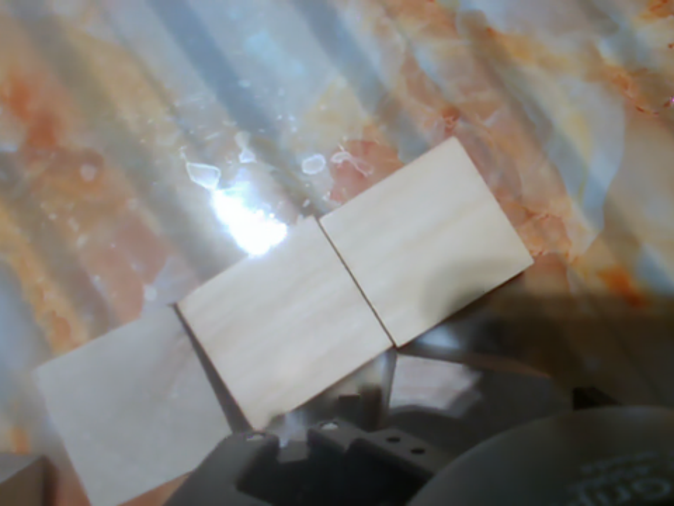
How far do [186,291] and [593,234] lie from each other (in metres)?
0.158

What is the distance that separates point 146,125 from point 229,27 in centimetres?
4.9

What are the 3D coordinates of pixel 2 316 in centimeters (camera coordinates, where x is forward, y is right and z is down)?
(24.9, -12.8, 2.4)

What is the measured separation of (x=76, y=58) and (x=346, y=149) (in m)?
0.109

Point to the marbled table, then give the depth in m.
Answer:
(68,167), 0.248 m

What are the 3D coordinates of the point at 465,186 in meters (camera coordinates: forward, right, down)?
(0.194, 0.040, -0.021)

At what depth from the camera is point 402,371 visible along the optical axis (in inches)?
7.25

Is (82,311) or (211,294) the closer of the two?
(211,294)

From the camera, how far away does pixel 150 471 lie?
194mm

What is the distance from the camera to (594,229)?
24.2cm

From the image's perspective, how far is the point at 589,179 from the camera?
24.2 cm

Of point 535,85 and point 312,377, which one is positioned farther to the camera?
point 535,85

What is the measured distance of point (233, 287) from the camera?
0.643 ft

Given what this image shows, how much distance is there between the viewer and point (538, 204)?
243 millimetres

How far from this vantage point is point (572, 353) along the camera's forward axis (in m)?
0.241

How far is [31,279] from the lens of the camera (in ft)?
0.815

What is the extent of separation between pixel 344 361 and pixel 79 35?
0.164 meters

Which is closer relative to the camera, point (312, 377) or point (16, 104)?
point (312, 377)
